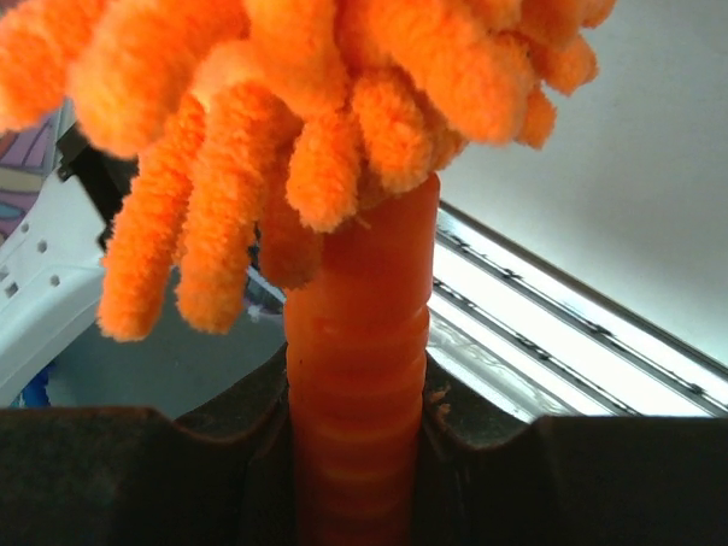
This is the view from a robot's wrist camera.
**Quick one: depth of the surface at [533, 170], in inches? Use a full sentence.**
From where the picture was taken, the surface at [533, 170] is about 10.6 in away.

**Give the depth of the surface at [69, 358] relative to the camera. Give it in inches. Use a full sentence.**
Measured from the camera, the surface at [69, 358] is 21.5 in away.

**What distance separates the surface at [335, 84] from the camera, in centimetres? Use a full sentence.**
The surface at [335, 84] sits 5.6 cm from the camera.

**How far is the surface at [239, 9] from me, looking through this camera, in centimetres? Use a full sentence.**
The camera is separated from the surface at [239, 9] by 5.2 cm.

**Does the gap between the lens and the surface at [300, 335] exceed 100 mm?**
no

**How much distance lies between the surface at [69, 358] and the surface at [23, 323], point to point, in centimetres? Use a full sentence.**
The distance of the surface at [69, 358] from the surface at [23, 323] is about 35.2 cm.

